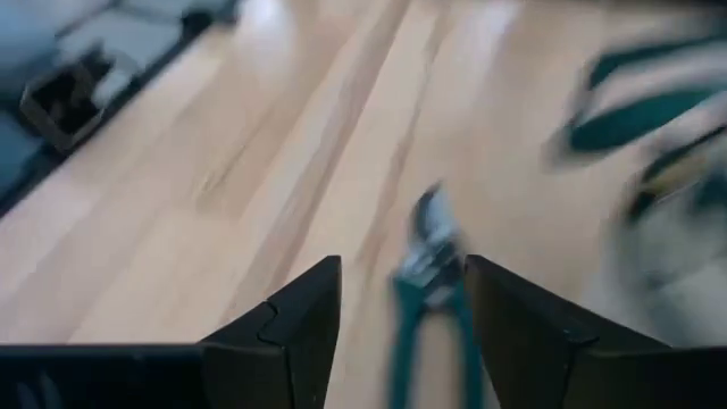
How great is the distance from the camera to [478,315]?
0.310 ft

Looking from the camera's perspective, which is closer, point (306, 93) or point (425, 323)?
point (425, 323)

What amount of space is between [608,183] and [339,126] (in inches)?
8.23

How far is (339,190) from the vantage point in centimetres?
25.8

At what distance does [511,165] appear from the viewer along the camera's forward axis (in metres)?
0.281

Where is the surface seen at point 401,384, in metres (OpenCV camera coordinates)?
(0.017, 0.088, 0.183)

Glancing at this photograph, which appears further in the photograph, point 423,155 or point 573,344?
point 423,155

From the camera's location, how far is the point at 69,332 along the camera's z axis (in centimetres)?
19.1

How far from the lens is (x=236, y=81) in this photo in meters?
0.328

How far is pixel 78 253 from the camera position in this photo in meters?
0.218

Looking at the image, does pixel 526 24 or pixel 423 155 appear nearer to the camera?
pixel 423 155

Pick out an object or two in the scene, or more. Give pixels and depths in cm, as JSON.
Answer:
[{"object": "shears", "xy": [437, 283], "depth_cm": 21.1}]

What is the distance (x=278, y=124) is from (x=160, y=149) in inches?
3.49

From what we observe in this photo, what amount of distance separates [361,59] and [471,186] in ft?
0.581

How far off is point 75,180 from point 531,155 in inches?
13.04

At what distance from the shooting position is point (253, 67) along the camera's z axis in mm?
341

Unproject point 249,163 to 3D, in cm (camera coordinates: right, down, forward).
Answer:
(-8.5, -3.3, 26.9)

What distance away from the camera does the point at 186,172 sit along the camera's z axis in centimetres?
26.1
